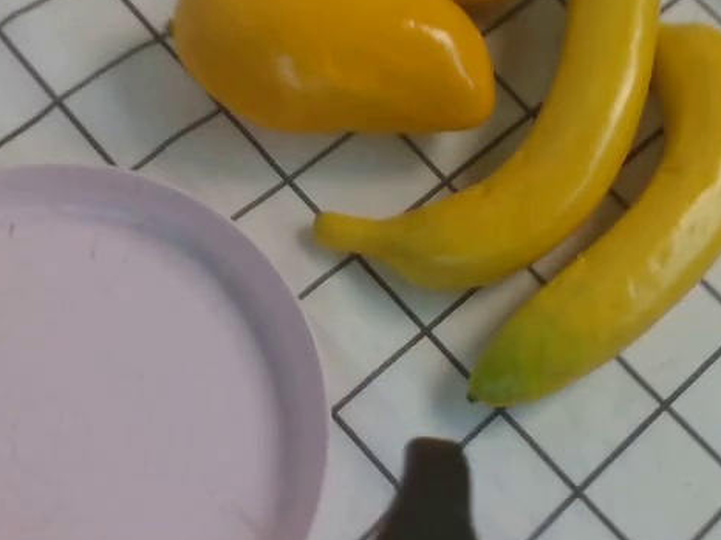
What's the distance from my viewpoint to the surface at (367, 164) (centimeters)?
around 37 centimeters

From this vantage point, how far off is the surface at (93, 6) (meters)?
around 0.39 meters

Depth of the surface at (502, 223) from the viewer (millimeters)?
around 329 millimeters

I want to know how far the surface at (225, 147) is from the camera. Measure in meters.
around 0.37 meters

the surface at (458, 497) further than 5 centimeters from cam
yes

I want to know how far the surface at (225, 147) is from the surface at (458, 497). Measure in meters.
around 0.29 meters

